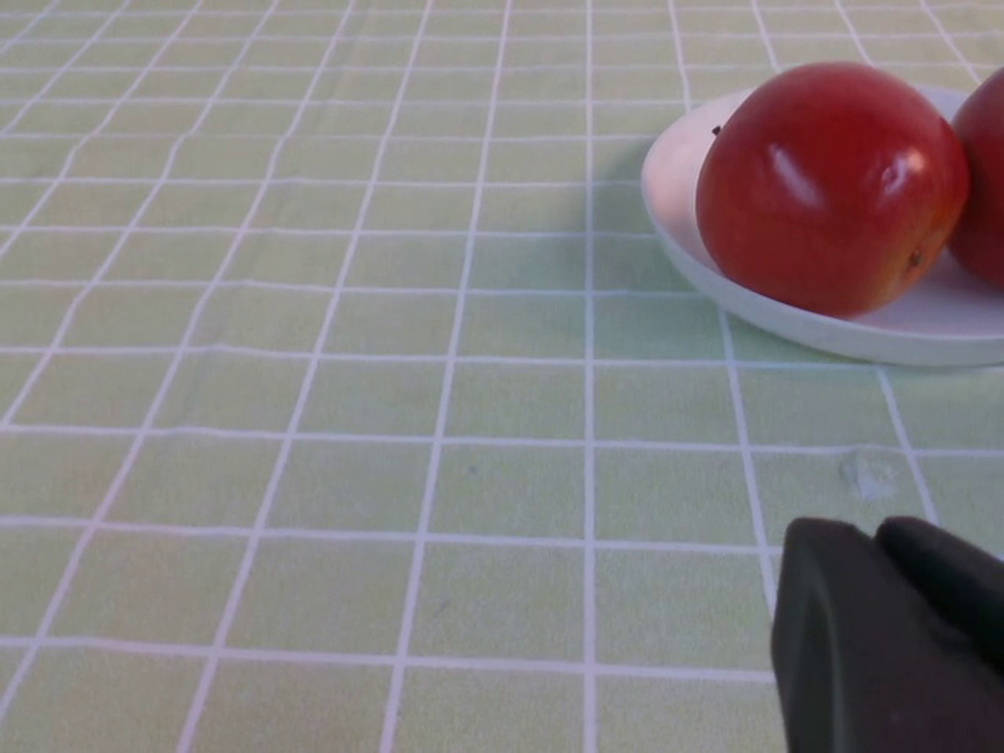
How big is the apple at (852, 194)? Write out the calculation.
Actual span ≈ 7.9 cm
Edge pixels: (714, 142), (950, 231)
Span in pixels = √((950 - 714)² + (231 - 142)²) = 252 px
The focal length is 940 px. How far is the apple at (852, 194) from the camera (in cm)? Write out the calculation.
Distance from the camera = focal length · actual span / span in pixels = 940 · 7.9 / 252 = 29.5 cm
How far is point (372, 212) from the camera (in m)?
0.404
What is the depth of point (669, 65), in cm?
50.0
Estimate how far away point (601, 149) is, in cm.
43.6
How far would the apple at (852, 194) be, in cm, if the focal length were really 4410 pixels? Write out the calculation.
Distance from the camera = focal length · actual span / span in pixels = 4410 · 7.9 / 252 = 138.2 cm
